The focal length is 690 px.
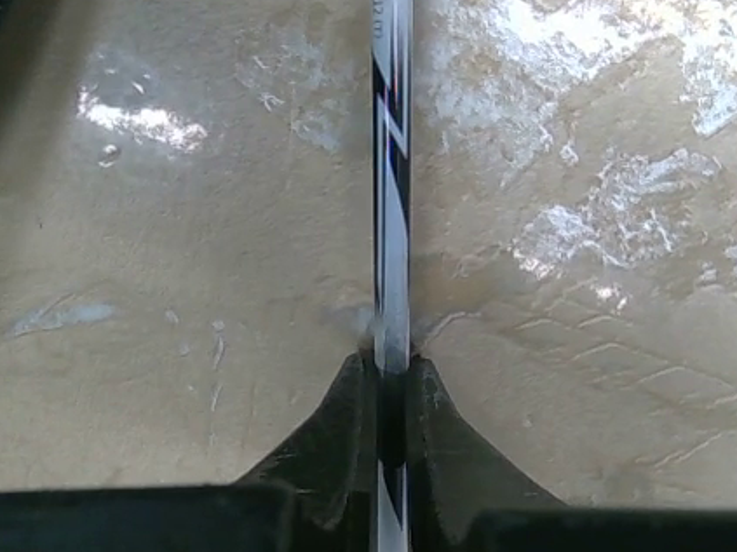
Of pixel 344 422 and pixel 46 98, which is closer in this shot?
pixel 344 422

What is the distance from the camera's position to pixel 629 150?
0.13 m

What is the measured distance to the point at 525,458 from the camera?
0.16m

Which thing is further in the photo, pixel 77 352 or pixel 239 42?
pixel 77 352

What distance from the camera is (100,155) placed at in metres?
0.14

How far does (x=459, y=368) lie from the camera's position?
150 mm

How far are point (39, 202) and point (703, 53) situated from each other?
0.13 metres

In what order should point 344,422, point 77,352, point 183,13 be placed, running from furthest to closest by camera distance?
1. point 77,352
2. point 183,13
3. point 344,422

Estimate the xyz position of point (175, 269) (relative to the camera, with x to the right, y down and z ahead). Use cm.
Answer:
(-4.0, -0.1, 14.5)

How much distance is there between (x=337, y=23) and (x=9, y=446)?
122mm

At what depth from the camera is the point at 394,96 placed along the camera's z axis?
125 millimetres

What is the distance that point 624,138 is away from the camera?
0.13 meters

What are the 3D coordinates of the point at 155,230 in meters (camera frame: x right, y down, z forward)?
(-0.043, -0.009, 0.142)

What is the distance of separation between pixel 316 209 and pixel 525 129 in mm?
44

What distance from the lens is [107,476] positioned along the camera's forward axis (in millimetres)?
165

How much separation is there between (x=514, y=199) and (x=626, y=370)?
0.155ft

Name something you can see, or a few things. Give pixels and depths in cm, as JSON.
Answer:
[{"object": "white racket shaft", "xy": [387, 124], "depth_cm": 12.6}]

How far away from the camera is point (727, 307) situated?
0.14 meters
